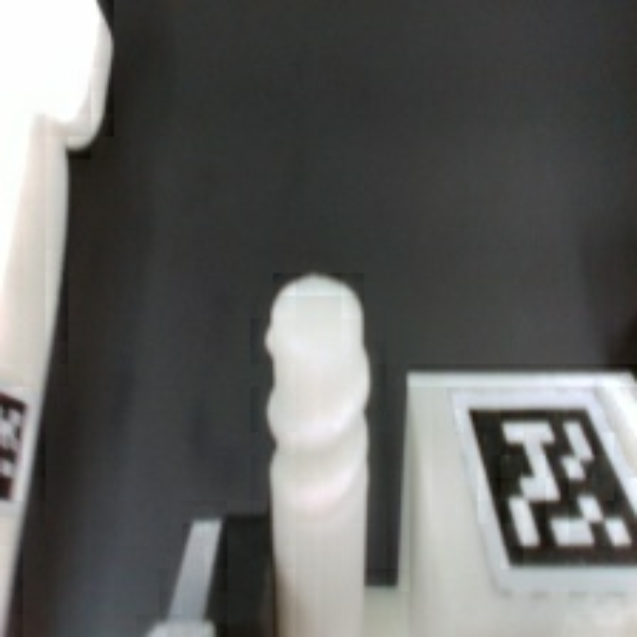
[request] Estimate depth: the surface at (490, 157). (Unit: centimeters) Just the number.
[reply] 17.8
